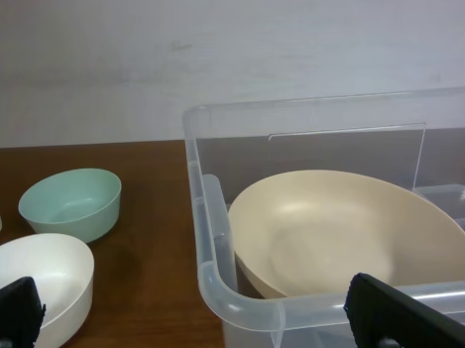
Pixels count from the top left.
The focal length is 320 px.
Input: In the left-right direction, how far is the white bowl at (48,257) from the fingers in cm?
Output: 14.7cm left
Input: Looking at the gripper, is the mint green bowl at (69,204) off to its left or its right?
Output: left
Input: What is the fingertip distance to the container at (428,138) in cm?
Output: 41.4cm
Input: Project the fingertip-to-white bowl at (48,257) vector onto the approach axis: how long is it in cm?
Output: 17.8cm
